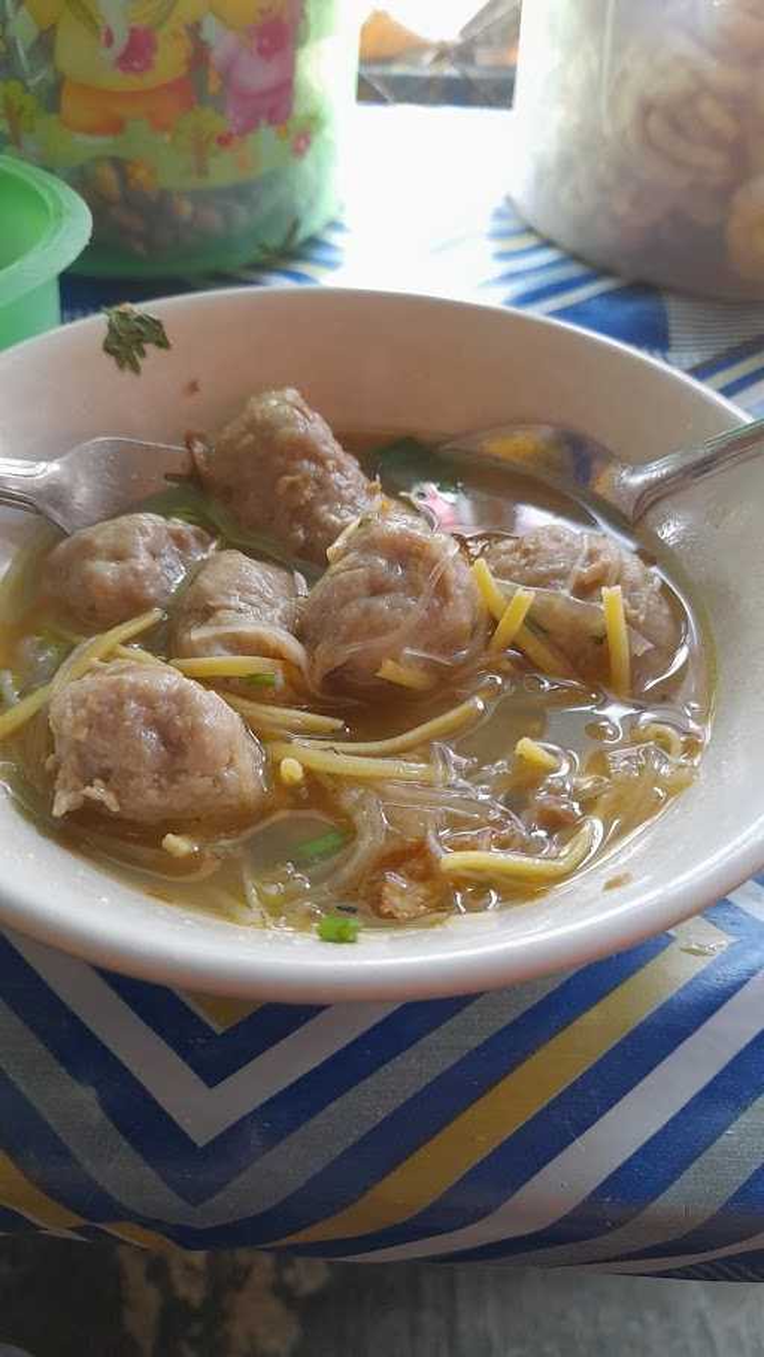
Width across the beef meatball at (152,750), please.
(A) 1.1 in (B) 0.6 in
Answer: A
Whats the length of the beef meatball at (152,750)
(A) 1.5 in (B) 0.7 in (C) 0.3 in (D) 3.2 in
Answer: A
